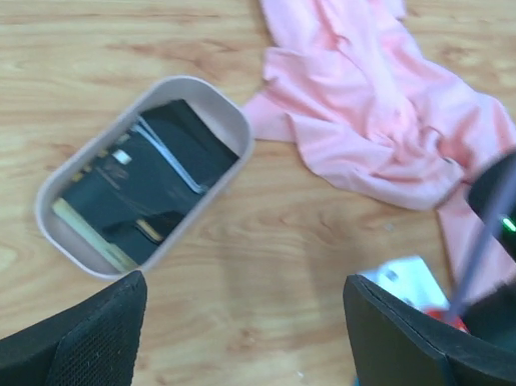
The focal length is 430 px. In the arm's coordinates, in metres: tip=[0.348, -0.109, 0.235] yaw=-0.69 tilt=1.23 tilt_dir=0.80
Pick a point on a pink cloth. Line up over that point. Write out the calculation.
Pink cloth: at (396, 132)
Spot straight below the gripper: (186, 334)
Gap right in the picture ≈ 0.196 m
Gap up in the picture ≈ 0.205 m
Picture right, in the arm's axes = (cos(yaw), sin(yaw)) = (cos(-0.69), sin(-0.69)) = (0.771, -0.637)
Picture up, in the arm's axes = (-sin(yaw), cos(yaw)) = (0.637, 0.771)
Move = gap right · picture right + gap up · picture up = 0.196 · (0.771, -0.637) + 0.205 · (0.637, 0.771) = (0.282, 0.033) m
New position = tip + move = (0.348, -0.109) + (0.282, 0.033) = (0.630, -0.076) m
Length of the move = √(0.282² + 0.033²) = 0.284 m
Lined up already (within 0.02 m)? 0.284 ≥ 0.02, so no
